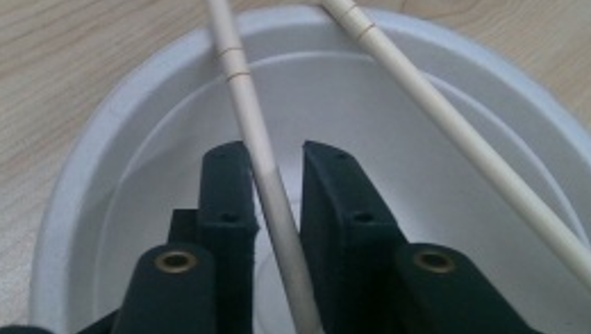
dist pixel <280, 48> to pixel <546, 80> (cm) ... 12
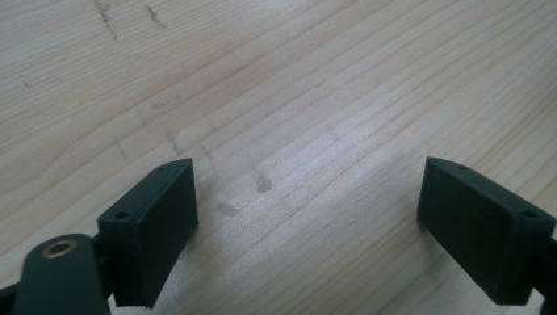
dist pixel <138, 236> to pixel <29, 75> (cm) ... 12
